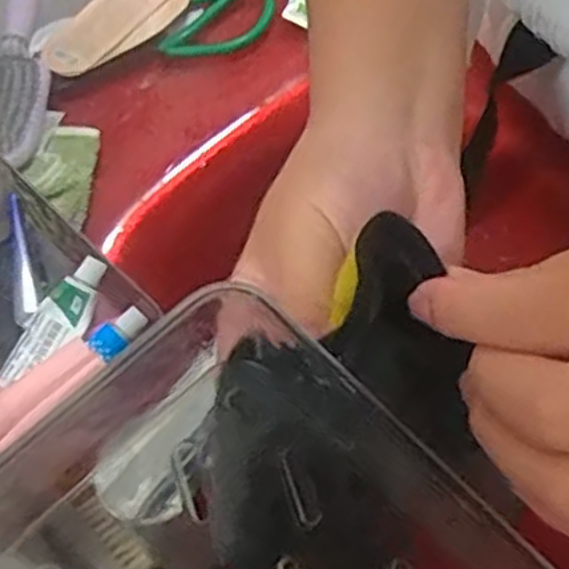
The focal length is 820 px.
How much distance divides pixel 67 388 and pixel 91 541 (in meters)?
0.162

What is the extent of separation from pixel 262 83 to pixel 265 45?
1.24 inches

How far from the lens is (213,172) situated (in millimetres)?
654

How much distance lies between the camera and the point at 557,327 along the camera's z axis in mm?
194

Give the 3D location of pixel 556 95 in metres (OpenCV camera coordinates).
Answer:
(0.158, -0.110, 0.463)

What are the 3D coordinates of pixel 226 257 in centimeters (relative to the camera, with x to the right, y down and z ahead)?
(-4.5, -2.2, 64.4)

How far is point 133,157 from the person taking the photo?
63.5cm

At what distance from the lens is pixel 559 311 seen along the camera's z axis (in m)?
0.195

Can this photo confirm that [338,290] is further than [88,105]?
No

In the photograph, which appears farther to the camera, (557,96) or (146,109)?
(146,109)

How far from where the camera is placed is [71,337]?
364 millimetres

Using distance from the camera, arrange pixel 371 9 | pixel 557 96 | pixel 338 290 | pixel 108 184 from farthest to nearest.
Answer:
pixel 108 184
pixel 557 96
pixel 371 9
pixel 338 290

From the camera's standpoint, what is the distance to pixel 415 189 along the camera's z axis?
280 mm

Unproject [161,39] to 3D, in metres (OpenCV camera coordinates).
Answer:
(-0.098, -0.196, 0.653)

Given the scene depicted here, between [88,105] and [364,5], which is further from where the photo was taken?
[88,105]

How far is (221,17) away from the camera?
672mm

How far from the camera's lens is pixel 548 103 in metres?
0.480

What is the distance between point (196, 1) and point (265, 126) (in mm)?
118

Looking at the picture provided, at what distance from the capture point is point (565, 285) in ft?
0.649

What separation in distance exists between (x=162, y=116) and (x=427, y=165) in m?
0.401

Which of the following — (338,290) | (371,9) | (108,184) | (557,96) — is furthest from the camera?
(108,184)

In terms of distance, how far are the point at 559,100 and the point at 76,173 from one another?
34.0cm

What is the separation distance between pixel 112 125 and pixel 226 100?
0.307 feet
